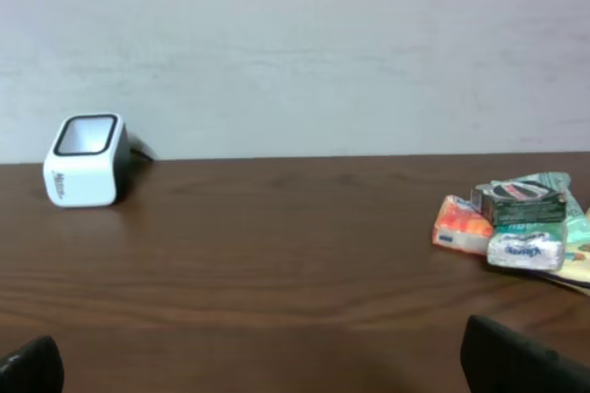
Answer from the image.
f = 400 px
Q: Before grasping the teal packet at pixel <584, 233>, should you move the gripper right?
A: Yes
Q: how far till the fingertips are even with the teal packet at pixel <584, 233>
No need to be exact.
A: 25 cm
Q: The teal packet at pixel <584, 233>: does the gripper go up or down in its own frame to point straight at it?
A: Down
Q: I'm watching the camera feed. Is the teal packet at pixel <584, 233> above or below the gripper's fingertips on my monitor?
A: Above
